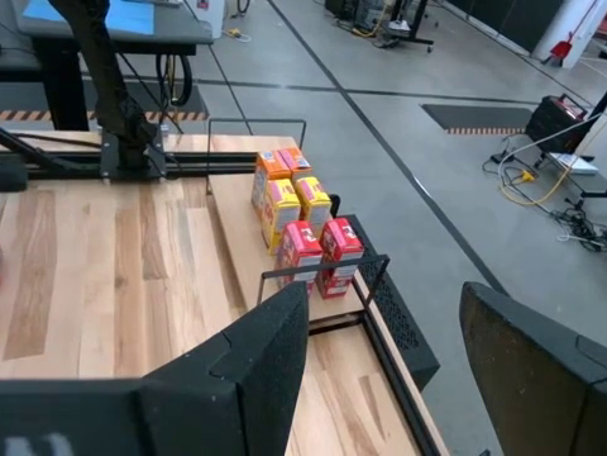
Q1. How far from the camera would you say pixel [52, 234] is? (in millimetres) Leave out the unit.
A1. 778

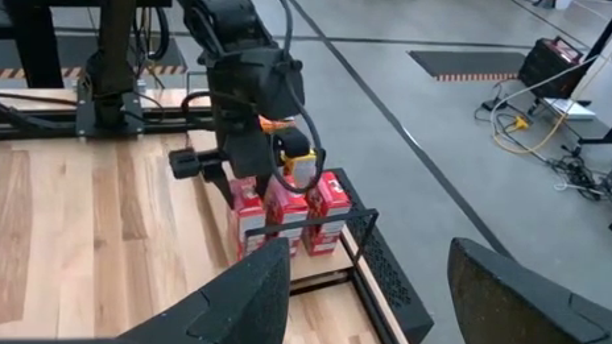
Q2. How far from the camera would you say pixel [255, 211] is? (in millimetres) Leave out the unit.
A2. 600

